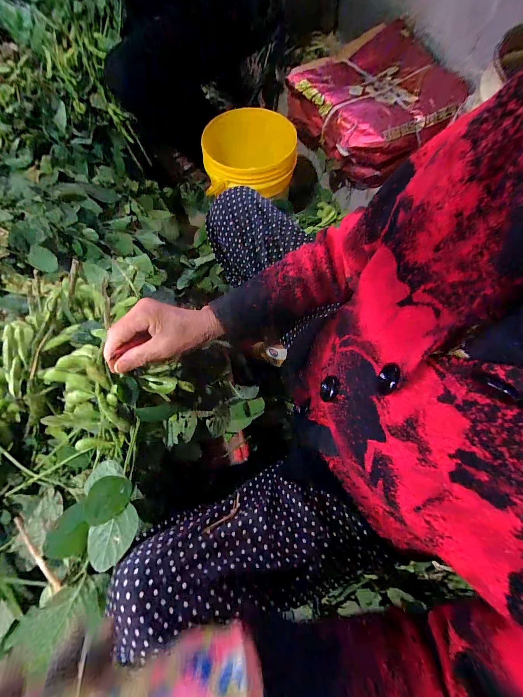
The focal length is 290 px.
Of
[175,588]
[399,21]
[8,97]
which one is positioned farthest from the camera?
[399,21]

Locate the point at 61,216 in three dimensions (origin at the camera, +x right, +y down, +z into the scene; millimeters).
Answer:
(-384, -253, 561)

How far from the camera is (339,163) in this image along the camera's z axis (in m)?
0.785

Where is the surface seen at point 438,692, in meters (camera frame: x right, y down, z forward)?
(0.124, 0.241, 0.205)

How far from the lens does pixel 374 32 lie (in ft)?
2.595

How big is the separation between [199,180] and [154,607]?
1089 millimetres

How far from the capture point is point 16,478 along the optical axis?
37.7 cm

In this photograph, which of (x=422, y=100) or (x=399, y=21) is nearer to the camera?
(x=422, y=100)

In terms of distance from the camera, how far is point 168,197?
877 millimetres

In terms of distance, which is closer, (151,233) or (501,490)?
(501,490)

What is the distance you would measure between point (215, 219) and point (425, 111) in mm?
628

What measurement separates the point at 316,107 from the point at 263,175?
22.3 cm

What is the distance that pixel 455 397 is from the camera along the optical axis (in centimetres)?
19.5

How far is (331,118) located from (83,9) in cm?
58.6

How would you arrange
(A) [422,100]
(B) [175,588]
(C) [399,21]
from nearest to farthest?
(B) [175,588] < (A) [422,100] < (C) [399,21]

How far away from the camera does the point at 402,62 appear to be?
2.516 ft

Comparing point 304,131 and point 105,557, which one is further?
point 304,131

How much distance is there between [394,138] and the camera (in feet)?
2.265

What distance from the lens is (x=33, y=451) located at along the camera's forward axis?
0.387 m

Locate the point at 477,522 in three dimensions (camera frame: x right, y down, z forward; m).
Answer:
(0.127, 0.103, 0.172)

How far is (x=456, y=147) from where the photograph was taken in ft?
0.637

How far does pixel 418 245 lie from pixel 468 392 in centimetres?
11.7

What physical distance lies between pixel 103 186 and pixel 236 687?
859 mm
